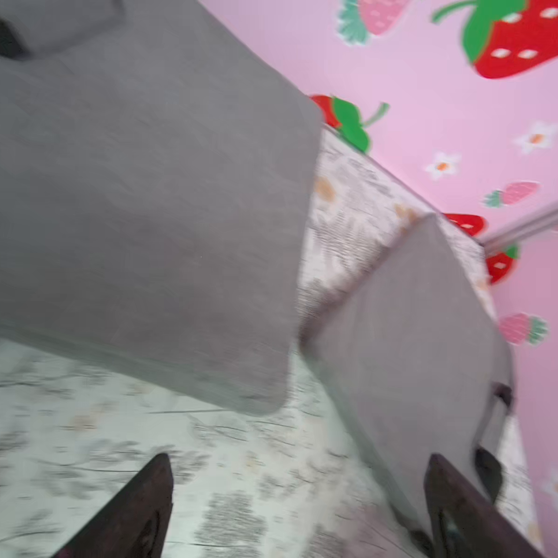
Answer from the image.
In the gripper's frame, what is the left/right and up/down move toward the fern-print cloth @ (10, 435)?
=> 7.0 inches to the left / 2.8 inches down.
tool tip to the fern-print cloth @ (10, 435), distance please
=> 8.0 inches.
